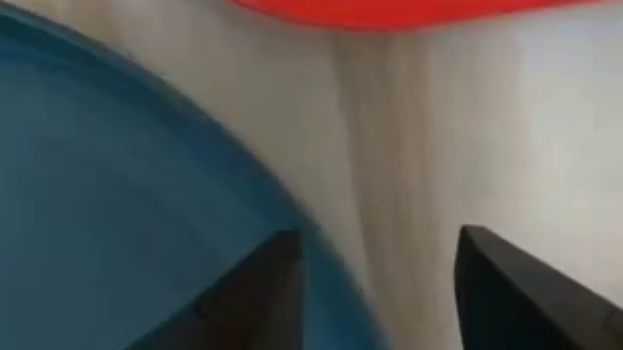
Guess how far the spot at [364, 159] is from the lens. In cm, please. Reply in plain English.

Depth: 14.3 cm.

How far is the spot at [84, 26] from me, looking through this camera? In cm, please. Reply in plain English.

That's 14.2 cm.

What's the range from the camera to the spot at [341, 318]? In cm, please. Reply in plain English.

I'd say 15.3 cm.

Looking at this photo, what's the depth of the spot at [347, 122]? In cm, please. Reply in plain English.

About 14.0 cm from the camera.

What's the depth to the spot at [120, 333]? In cm, please. Reply in plain English.

I'd estimate 15.9 cm.

Find the distance between the spot at [391, 103] and the camera. In cm, please. Reply in plain English.

It's roughly 13.6 cm from the lens.

Checking: how far is the spot at [587, 304] from my camera right now? In cm, please. Reply in plain English.

Maybe 7.6 cm.

